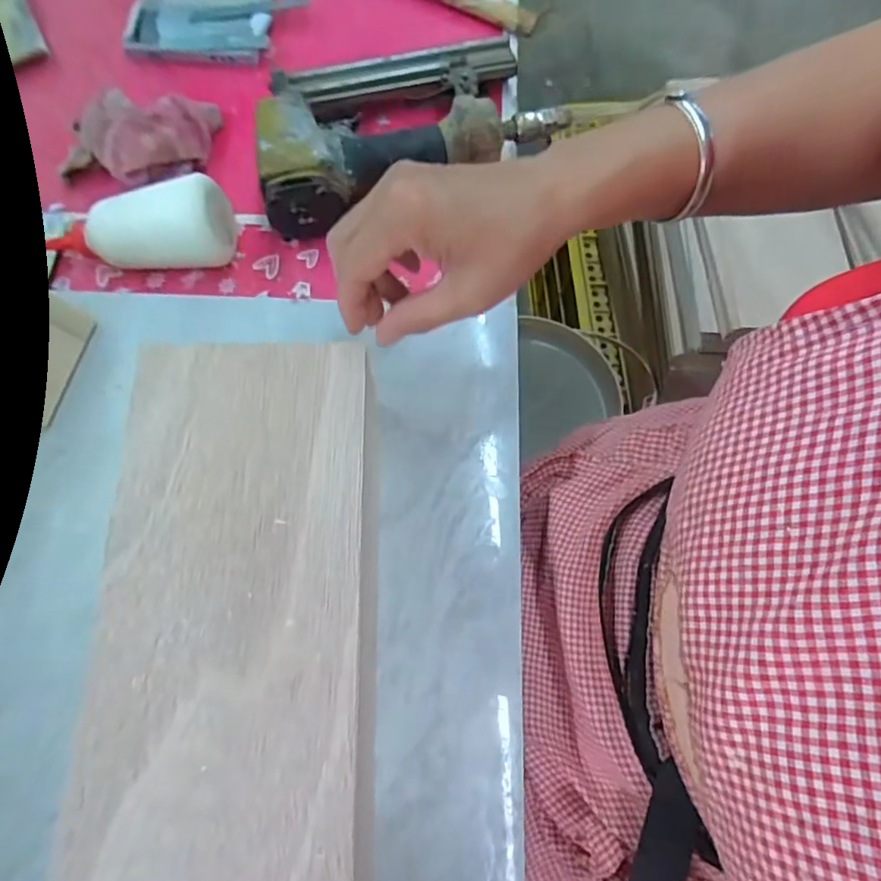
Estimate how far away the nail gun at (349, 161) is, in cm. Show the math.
Opposite edges: (256, 171), (515, 56)
Physical size ≈ 23.5 cm
Size in pixels = √((515 - 256)² + (171 - 56)²) = 283 px
Focal length ≈ 550 px
Distance from the camera = focal length · physical size / size in pixels = 550 · 23.5 / 283 = 45.7 cm
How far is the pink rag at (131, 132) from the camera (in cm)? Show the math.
Opposite edges: (72, 128), (212, 143)
Physical size ≈ 11.8 cm
Size in pixels = √((212 - 72)² + (143 - 128)²) = 141 px
Distance from the camera = focal length · physical size / size in pixels = 550 · 11.8 / 141 = 46.0 cm
